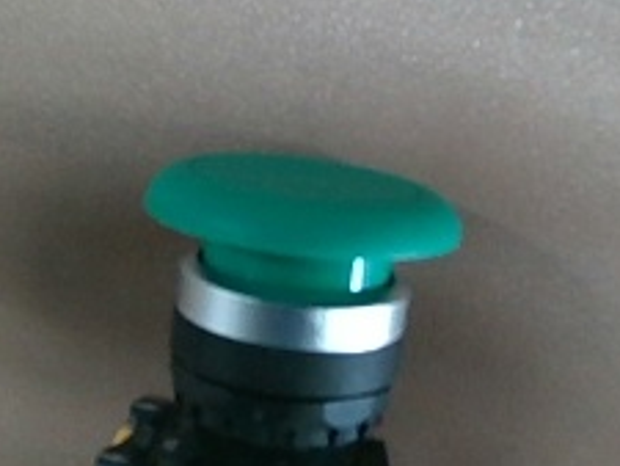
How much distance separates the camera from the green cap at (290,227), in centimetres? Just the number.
12.4
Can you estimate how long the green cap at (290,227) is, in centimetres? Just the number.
3.7
